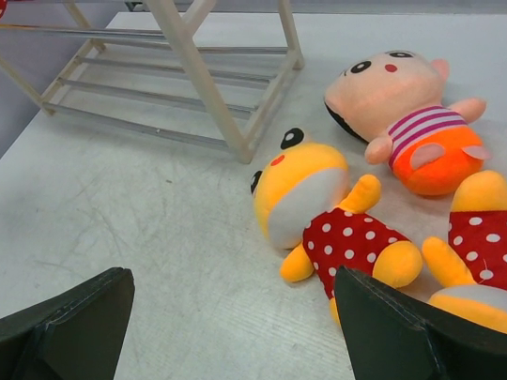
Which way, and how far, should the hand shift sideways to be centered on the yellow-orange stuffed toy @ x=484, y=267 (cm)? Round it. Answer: 19 centimeters to the right
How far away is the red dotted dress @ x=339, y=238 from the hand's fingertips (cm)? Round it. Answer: 20 centimeters
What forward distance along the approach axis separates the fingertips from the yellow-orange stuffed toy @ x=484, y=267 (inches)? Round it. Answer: 3 inches
